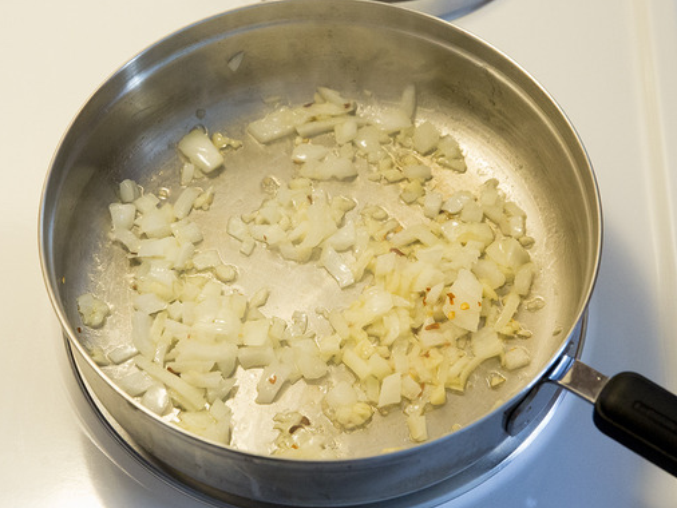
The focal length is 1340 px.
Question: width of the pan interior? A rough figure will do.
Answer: Approx. 245 mm.

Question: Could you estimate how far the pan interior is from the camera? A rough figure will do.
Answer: Approx. 642 mm.

